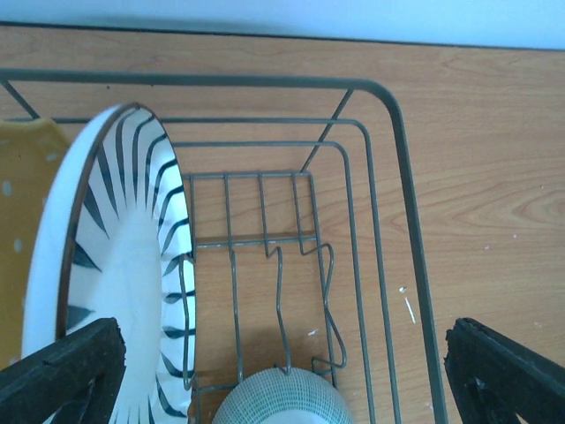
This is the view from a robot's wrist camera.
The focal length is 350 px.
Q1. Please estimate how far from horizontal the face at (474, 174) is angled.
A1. 0°

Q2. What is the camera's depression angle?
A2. 74°

